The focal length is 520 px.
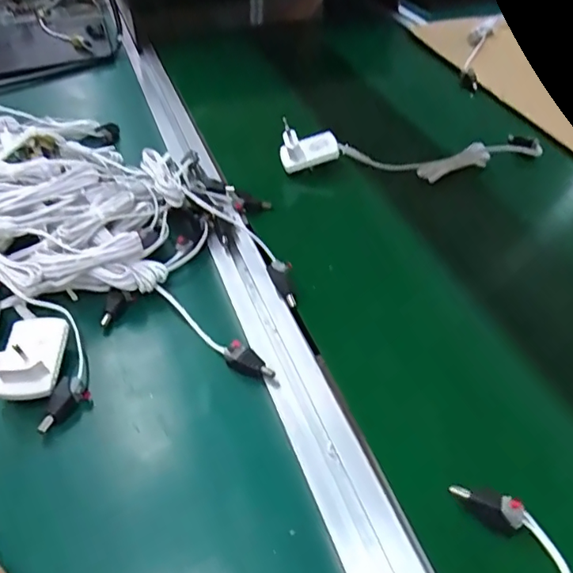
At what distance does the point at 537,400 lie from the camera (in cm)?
64.1

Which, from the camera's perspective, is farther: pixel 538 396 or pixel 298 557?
pixel 538 396

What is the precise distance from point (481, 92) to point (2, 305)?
2.078 feet

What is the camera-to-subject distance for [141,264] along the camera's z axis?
1.370ft

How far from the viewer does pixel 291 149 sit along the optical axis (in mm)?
537

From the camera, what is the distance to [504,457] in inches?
25.17

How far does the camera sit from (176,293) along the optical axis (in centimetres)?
44.4

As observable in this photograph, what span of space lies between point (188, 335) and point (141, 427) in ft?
0.262

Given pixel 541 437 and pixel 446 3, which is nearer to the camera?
pixel 541 437

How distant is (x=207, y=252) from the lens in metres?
0.455

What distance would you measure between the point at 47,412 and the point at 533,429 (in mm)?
554

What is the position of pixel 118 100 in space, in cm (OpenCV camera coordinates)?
(-25.4, -28.1, 78.7)

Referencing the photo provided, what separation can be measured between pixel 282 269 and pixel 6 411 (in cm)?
22.2

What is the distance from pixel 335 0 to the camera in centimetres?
109.6

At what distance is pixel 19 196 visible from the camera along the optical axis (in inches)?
16.85

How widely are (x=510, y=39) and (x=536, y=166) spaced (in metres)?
0.382

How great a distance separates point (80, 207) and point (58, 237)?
3.7 cm

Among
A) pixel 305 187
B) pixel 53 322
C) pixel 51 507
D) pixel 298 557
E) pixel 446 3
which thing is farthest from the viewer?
pixel 446 3

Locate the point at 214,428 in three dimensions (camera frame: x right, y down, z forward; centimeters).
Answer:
(-4.8, 9.4, 34.6)

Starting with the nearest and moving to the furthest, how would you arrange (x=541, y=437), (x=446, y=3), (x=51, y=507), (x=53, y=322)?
(x=51, y=507) → (x=53, y=322) → (x=541, y=437) → (x=446, y=3)

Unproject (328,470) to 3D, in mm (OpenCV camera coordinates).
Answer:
(26, 114, 323)

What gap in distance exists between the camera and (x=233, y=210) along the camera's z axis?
49.8 centimetres

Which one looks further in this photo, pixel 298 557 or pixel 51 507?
pixel 51 507
